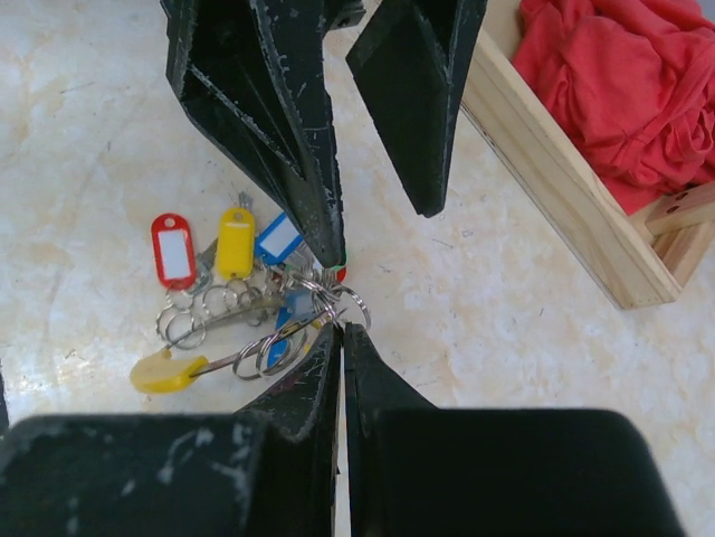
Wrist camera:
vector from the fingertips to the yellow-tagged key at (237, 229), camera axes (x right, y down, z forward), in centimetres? (-7.1, -4.6, 12.4)
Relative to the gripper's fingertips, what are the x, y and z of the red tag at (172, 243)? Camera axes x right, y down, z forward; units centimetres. (-10.8, -3.8, 11.6)
